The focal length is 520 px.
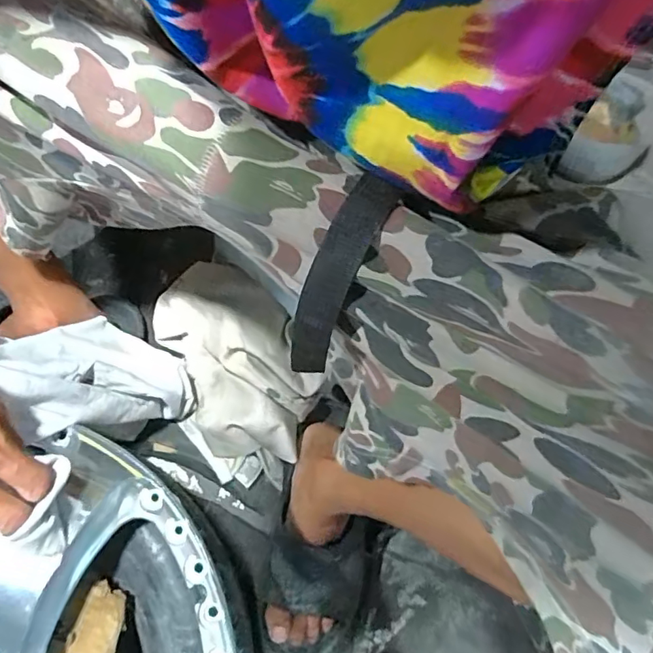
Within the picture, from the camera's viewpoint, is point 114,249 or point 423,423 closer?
point 423,423

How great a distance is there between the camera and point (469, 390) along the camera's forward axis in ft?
0.888

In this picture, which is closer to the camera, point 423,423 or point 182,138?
point 182,138

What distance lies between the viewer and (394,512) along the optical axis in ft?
1.458

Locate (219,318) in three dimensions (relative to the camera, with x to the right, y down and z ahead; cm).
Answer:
(-12.4, -1.0, 59.2)

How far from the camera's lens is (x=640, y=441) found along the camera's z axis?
0.773 ft

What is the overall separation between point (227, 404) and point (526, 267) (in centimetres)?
40.4

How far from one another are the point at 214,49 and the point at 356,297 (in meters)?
0.150

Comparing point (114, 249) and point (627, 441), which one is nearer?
point (627, 441)

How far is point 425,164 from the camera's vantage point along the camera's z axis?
243 millimetres

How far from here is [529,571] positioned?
0.315 meters

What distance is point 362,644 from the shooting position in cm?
61.1

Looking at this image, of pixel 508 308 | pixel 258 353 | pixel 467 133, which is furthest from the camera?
pixel 258 353

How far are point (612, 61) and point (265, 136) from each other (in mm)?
167

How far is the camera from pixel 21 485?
1.104 feet

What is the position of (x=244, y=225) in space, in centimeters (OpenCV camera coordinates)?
(-4.8, -5.9, 29.6)

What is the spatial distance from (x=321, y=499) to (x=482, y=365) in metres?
0.319

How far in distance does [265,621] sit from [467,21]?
0.593 meters

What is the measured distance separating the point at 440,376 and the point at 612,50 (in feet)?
0.523

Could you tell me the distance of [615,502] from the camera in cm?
24.2

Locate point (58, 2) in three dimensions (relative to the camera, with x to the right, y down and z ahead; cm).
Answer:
(-17.4, -21.1, 31.9)

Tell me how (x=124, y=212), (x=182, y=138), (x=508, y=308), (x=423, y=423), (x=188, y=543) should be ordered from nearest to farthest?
1. (x=508, y=308)
2. (x=182, y=138)
3. (x=423, y=423)
4. (x=124, y=212)
5. (x=188, y=543)

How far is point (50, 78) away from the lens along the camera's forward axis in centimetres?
29.1
